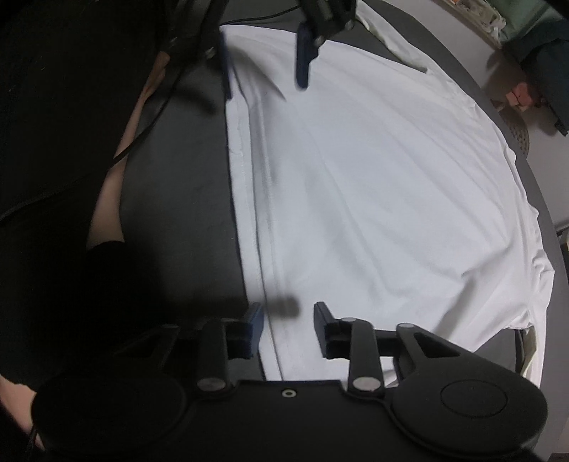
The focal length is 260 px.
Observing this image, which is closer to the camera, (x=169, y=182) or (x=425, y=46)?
(x=169, y=182)

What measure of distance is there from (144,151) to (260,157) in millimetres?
104

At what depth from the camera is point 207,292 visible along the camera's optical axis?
183 mm

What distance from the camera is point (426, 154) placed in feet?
1.023

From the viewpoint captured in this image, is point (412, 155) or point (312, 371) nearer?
point (312, 371)

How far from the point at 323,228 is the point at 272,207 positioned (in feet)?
0.156

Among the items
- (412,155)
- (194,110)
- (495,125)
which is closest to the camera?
(194,110)

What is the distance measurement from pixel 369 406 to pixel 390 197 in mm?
249

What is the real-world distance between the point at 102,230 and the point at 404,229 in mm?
275

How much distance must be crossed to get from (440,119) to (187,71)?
0.388 meters

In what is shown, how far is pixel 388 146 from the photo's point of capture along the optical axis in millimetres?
289

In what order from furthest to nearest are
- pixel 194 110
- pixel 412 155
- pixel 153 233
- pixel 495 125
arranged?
pixel 495 125
pixel 412 155
pixel 194 110
pixel 153 233

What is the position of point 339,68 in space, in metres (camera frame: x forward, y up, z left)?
(0.310, 0.250, -0.067)

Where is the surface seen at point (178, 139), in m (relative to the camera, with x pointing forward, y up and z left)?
(0.208, 0.095, 0.100)

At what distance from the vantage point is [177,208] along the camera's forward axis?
0.632 feet

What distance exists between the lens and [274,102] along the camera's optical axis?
0.253 meters

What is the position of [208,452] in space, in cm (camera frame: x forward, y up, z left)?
(3.7, -3.8, 1.5)

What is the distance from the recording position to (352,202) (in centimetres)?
24.7

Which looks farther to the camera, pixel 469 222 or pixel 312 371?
pixel 469 222

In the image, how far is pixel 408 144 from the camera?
11.97 inches

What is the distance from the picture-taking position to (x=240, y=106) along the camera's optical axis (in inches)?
9.38

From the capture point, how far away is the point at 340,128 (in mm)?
273

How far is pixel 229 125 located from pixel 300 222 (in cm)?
11.4
